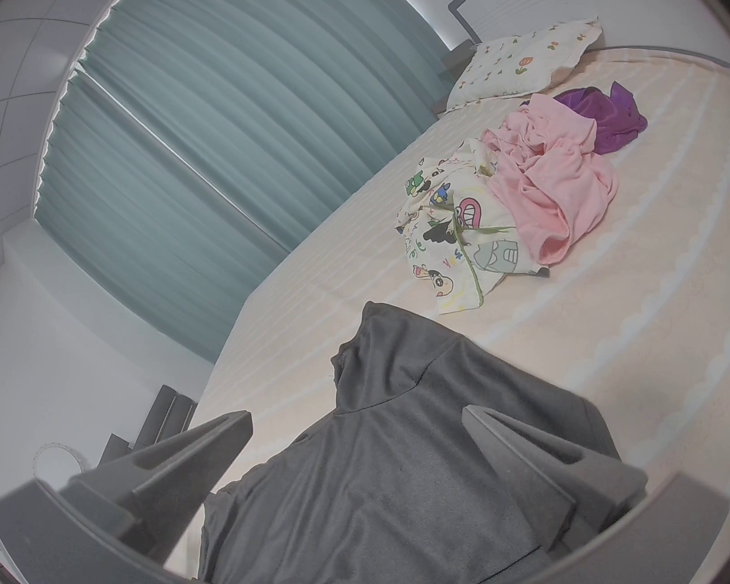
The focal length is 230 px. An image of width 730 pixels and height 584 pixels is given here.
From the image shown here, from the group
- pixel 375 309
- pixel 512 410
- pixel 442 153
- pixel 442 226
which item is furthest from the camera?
pixel 442 153

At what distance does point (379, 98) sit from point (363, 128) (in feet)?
0.712

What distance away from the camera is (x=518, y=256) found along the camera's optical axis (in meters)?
0.208

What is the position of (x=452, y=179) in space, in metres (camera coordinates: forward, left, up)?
(0.283, -0.118, 0.150)

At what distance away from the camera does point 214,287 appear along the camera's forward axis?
174.2 centimetres

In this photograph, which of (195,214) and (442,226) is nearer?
(442,226)

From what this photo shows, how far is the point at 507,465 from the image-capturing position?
0.055 m

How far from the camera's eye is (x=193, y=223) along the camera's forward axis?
1402 mm

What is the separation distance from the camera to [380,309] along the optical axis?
1.056 feet

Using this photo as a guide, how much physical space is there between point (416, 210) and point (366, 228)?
28.1 centimetres

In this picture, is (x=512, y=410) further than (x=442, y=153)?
No

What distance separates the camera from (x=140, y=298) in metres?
1.591

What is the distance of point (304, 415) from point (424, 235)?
0.304 metres

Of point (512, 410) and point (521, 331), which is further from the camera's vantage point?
point (521, 331)

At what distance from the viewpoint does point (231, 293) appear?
180.5 cm

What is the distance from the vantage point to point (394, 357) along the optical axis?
25.9 cm

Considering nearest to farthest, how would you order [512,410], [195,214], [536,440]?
[536,440]
[512,410]
[195,214]

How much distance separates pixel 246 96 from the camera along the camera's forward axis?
40.47 inches

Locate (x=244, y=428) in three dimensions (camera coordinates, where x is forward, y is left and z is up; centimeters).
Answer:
(7.8, 4.9, -5.6)

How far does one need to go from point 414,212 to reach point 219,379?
850 millimetres

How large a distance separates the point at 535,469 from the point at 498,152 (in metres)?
0.357

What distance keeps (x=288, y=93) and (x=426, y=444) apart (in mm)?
1661

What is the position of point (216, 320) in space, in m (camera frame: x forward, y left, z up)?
(1.934, 1.403, -0.269)
